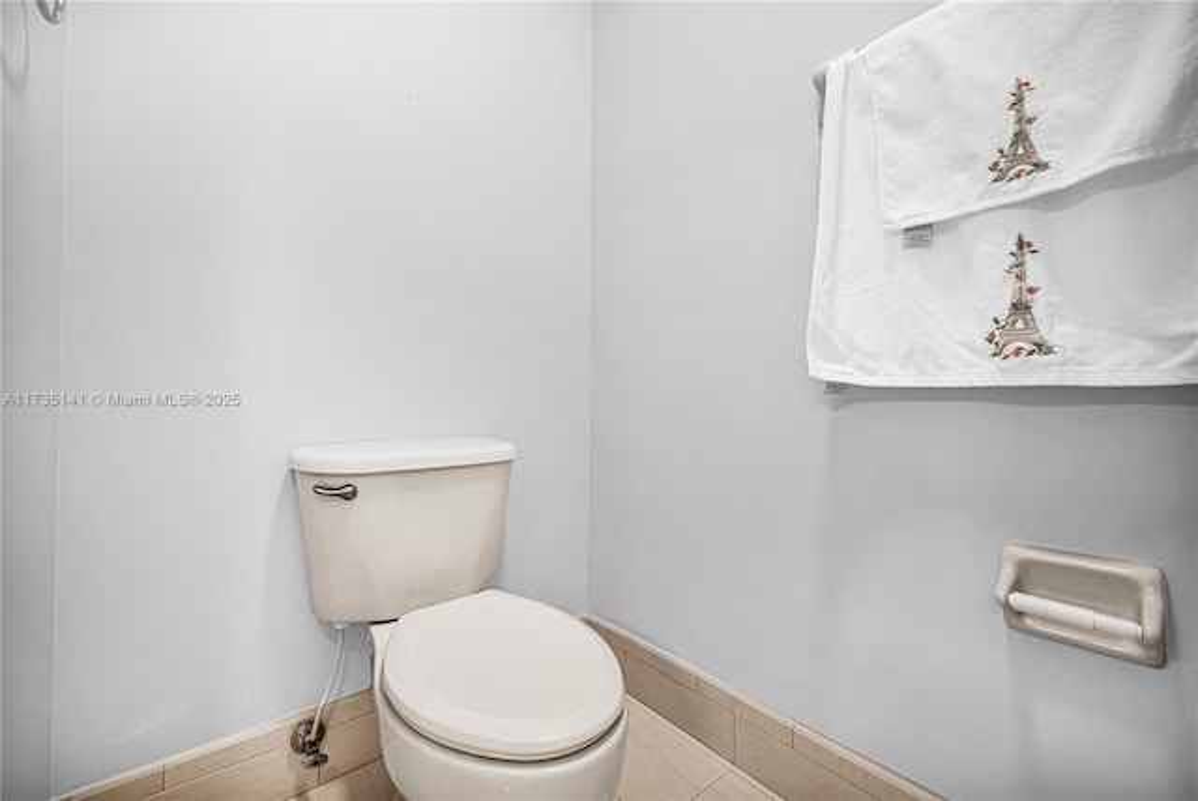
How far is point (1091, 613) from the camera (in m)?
0.715
